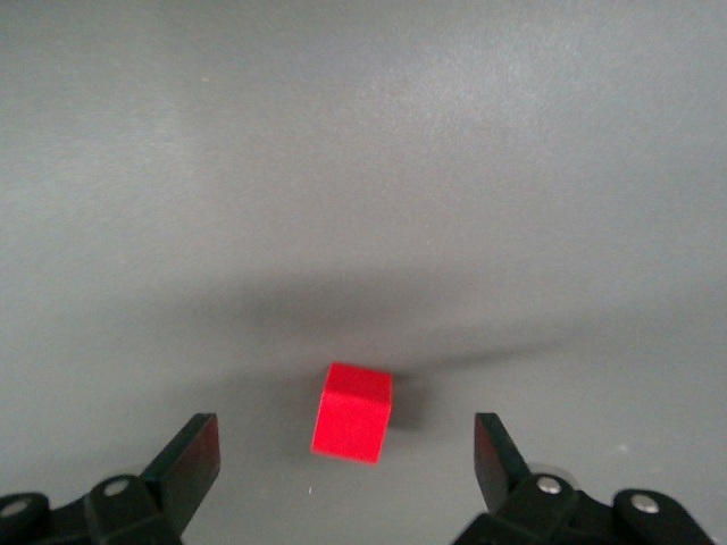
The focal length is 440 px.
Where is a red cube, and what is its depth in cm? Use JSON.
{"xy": [352, 411], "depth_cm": 21.5}
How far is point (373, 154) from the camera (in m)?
0.223
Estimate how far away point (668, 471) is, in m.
0.257
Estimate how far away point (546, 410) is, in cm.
25.1
